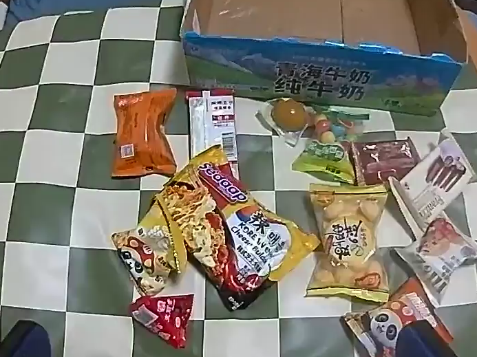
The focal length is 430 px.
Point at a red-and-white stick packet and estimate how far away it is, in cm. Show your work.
Position in the image: (214, 125)
Edge pixels: (190, 136), (235, 133)
Span in the image = √((235 − 190)² + (136 − 133)²) = 45 px
Real span ≈ 5.7 cm
Depth = focal length × real span ÷ span in the image = 430 × 5.7 ÷ 45 = 54.5 cm
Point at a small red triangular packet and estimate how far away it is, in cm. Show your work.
Position in the image: (166, 316)
Edge pixels: (137, 321), (189, 321)
Span in the image = 189 − 137 = 52 px
Real span ≈ 5.6 cm
Depth = focal length × real span ÷ span in the image = 430 × 5.6 ÷ 52 = 46.3 cm
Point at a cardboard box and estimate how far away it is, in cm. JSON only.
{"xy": [320, 7], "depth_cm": 59.4}
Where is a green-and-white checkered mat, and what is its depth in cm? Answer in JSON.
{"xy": [80, 172], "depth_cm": 50.9}
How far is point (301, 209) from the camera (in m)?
0.492
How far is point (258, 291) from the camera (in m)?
0.448
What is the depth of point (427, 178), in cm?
49.2
